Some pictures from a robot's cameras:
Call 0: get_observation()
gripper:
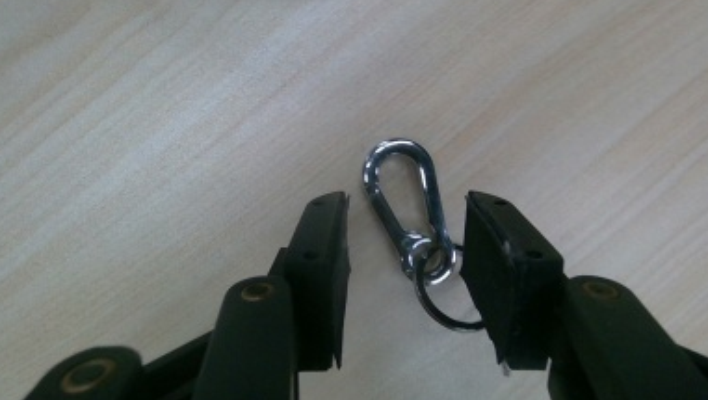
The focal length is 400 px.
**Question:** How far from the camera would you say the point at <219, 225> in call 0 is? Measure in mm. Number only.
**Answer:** 128

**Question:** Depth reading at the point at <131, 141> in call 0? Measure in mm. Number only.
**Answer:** 122

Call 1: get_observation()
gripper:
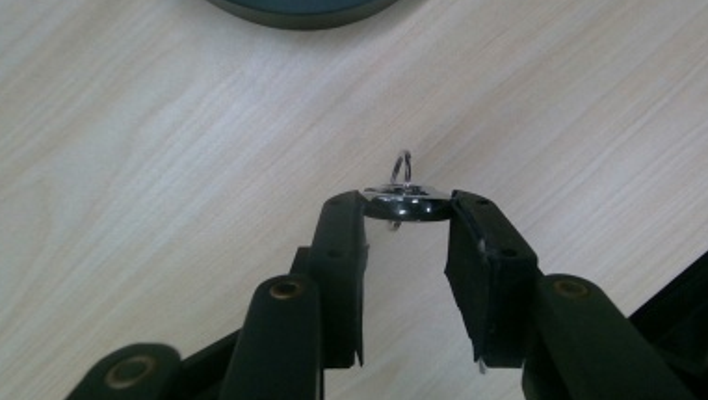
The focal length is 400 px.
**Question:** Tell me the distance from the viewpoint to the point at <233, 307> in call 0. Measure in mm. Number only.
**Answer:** 67

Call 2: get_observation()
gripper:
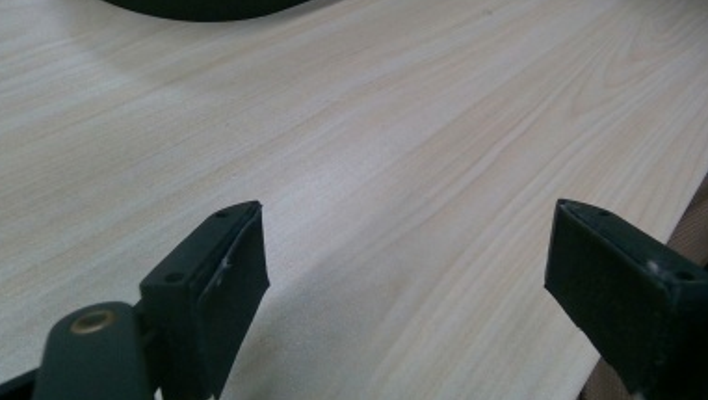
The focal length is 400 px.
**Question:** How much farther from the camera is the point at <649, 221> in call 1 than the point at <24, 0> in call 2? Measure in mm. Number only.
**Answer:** 36

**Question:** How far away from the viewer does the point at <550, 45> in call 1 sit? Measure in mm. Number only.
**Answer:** 187

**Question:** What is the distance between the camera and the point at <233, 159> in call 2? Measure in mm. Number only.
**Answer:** 155

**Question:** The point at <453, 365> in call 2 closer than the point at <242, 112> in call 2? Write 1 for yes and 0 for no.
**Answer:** 1

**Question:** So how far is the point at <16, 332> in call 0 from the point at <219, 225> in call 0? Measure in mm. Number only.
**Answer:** 69

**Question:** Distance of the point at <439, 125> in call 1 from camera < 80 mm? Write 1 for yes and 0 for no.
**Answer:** 0

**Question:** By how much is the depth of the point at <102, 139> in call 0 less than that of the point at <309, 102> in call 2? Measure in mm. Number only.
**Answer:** 55

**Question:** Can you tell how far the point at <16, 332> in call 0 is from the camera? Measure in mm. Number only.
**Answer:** 125

